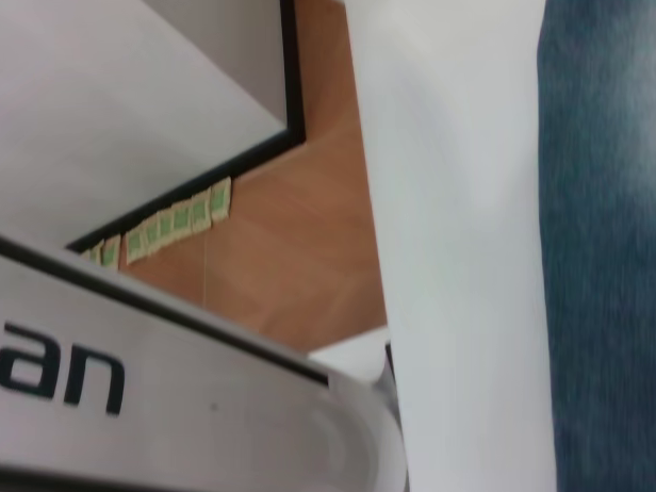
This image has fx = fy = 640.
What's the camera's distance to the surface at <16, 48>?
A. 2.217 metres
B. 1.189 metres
B. 1.189 metres
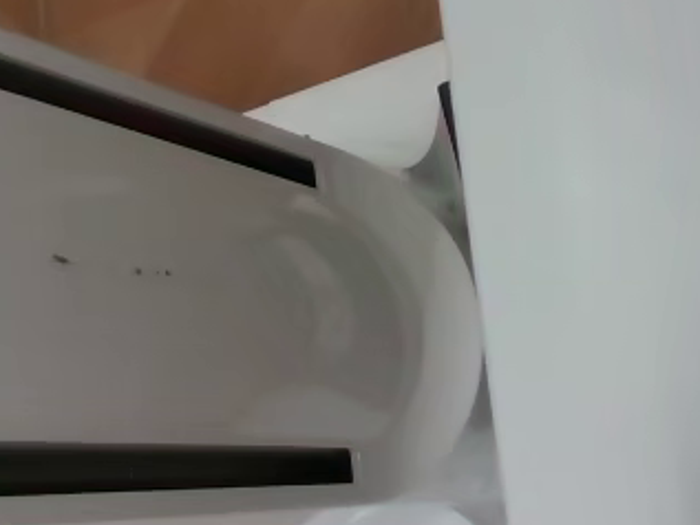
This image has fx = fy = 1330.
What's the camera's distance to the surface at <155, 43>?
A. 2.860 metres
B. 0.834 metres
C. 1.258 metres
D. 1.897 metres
C. 1.258 metres
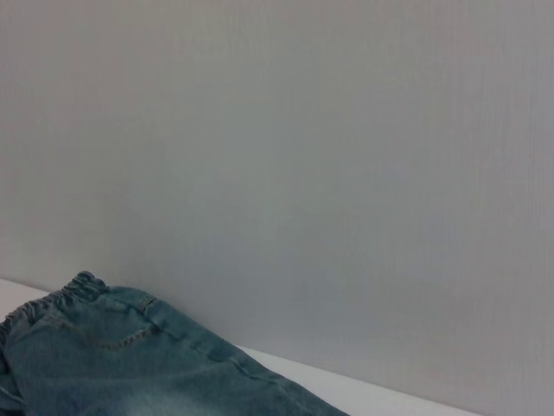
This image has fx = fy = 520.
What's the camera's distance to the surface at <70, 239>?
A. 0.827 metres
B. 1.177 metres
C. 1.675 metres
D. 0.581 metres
D. 0.581 metres
